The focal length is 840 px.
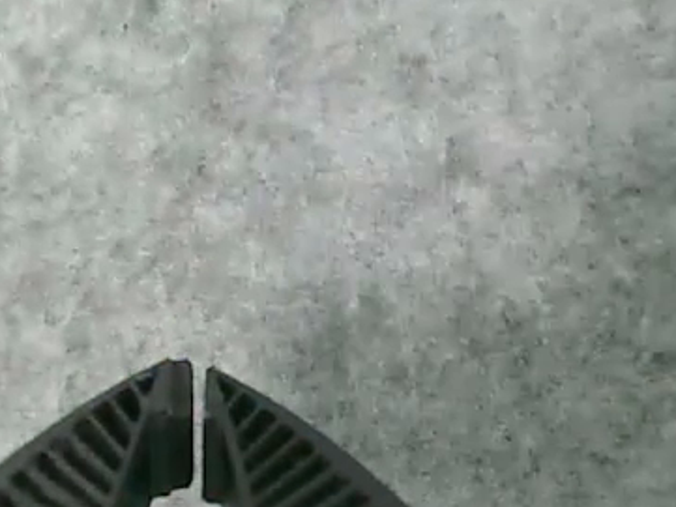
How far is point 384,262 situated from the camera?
170 mm

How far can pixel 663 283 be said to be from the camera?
16.6 cm

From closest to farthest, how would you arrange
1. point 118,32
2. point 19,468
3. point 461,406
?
1. point 19,468
2. point 461,406
3. point 118,32

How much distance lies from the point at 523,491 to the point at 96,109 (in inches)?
4.64

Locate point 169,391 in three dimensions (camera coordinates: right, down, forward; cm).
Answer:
(-2.5, 2.0, 12.2)

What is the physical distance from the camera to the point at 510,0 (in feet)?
0.60

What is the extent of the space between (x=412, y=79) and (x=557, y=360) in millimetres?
65

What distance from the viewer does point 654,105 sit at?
0.18 metres

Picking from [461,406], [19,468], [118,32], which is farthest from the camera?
[118,32]

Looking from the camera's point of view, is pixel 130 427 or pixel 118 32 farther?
pixel 118 32

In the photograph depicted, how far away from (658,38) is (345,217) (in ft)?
0.24

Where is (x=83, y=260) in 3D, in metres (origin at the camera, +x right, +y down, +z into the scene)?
(-0.054, 0.002, 0.174)

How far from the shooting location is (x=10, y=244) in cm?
17.6

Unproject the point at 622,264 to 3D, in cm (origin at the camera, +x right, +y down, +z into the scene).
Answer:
(5.4, 0.2, 16.7)

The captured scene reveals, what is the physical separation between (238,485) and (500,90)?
0.354ft

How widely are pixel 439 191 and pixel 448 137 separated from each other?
12 mm

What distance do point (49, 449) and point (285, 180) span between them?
87 millimetres

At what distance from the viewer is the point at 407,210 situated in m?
0.17

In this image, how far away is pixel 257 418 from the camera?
0.385 ft

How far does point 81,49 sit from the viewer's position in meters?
0.19

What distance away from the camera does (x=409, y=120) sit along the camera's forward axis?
0.18 meters

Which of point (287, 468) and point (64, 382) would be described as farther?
point (64, 382)
